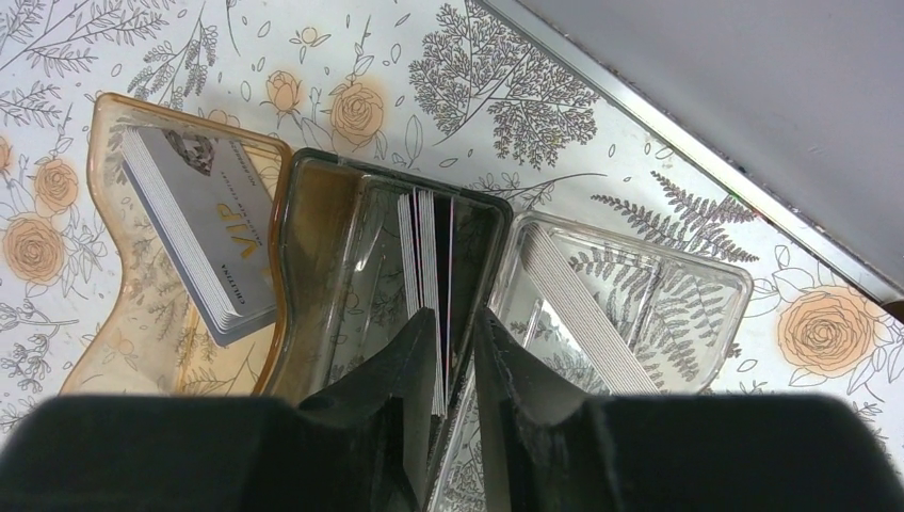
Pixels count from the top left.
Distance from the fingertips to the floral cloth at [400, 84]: 12.5 centimetres.
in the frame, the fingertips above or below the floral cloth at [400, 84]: Below.
